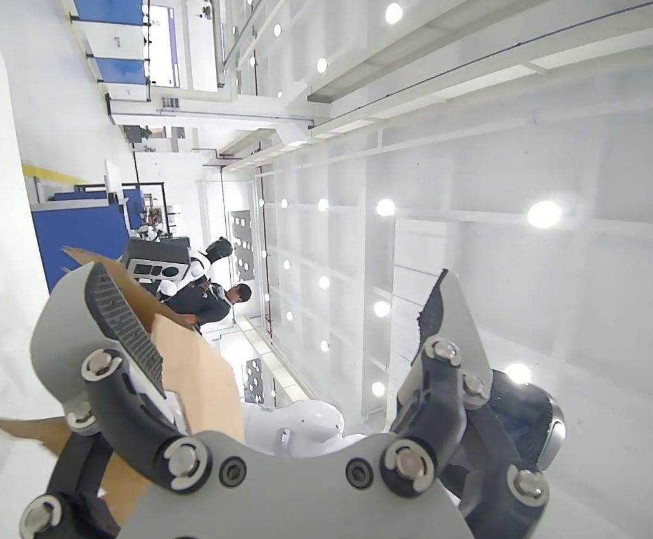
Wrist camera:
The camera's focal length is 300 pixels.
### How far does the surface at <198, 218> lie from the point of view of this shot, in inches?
Its depth is about 257.3 in.

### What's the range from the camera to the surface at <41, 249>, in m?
It's roughly 0.896 m from the lens.

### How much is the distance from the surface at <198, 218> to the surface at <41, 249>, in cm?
I get 606.3 cm.

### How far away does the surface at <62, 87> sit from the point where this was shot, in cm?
Maybe 284.1 cm.

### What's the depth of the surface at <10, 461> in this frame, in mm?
About 326 mm.

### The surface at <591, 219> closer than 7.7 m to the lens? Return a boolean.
true

